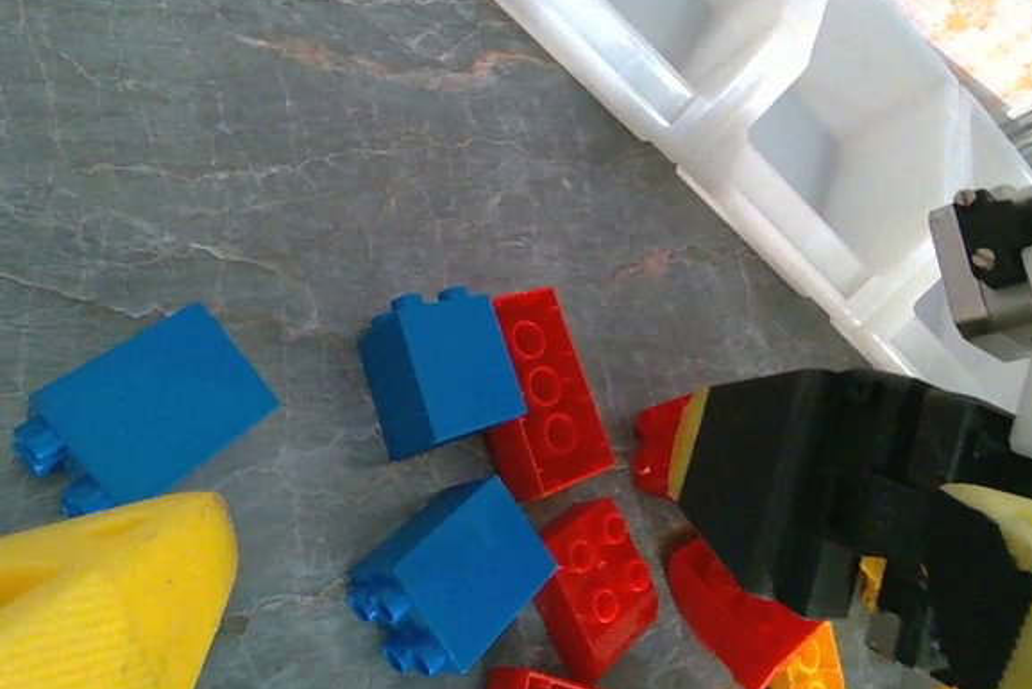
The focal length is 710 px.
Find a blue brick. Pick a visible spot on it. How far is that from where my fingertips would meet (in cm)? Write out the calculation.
Where the fingertips would meet: at (572, 525), depth: about 9.4 cm
Blue brick: at (455, 575), depth: about 17.7 cm
Ahead = object depth - fingertip depth = 17.7 - 9.4 = 8.3 cm
Right of the fingertips: about -2.9 cm
Down from the fingertips: about 4.4 cm
Distance = sqrt(ahead^2 + right^2 + down^2) = sqrt(8.3^2 + (-2.9)^2 + 4.4^2) = 9.8 cm
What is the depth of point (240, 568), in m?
0.18
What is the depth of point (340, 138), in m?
0.24
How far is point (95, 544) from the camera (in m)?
0.08
